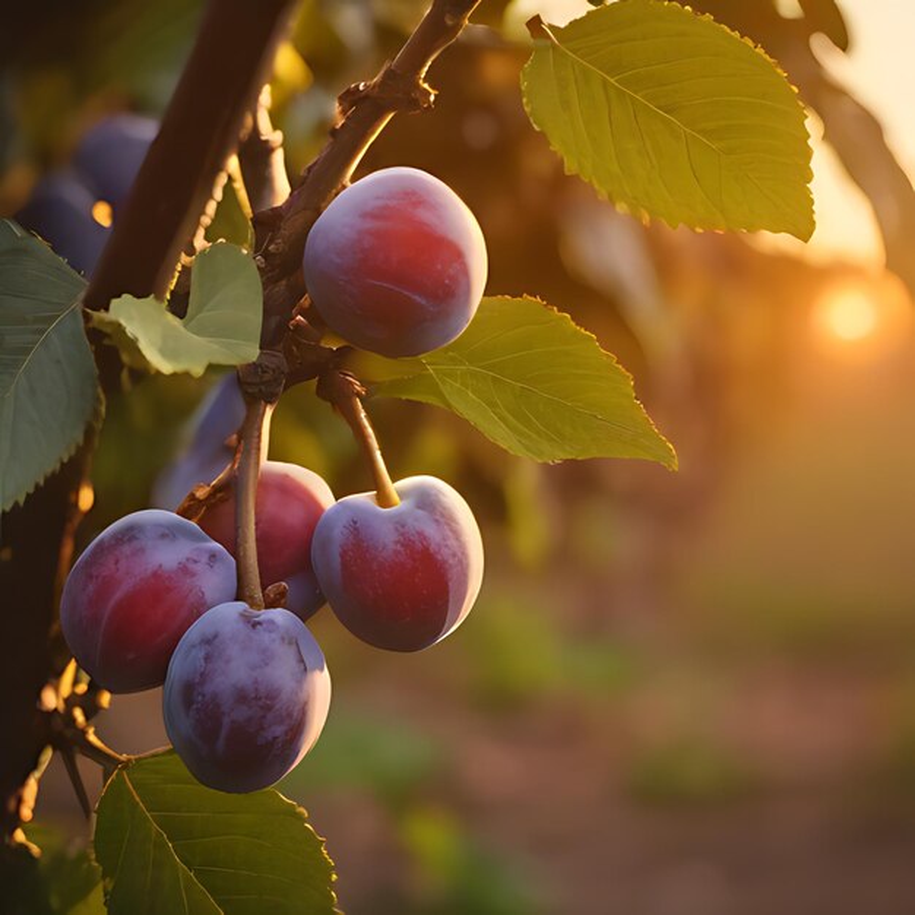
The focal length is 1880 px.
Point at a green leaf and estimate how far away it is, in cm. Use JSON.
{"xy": [529, 385], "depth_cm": 48.6}
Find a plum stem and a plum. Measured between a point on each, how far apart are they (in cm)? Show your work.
Plum stem: pixel (249, 503), depth ~ 45.1 cm
Plum: pixel (396, 263), depth ~ 44.1 cm
Offset in the image plane ~ 6.7 cm
Depth offset = 45.1 - 44.1 = 1.0 cm
Distance = sqrt(offset in the image plane**2 + depth offset**2) = sqrt(6.7**2 + 1.0**2) = 6.8 cm
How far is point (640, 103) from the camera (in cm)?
47.3
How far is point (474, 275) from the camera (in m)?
0.452
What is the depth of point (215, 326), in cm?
41.7
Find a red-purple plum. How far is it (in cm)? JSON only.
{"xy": [246, 696], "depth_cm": 44.4}
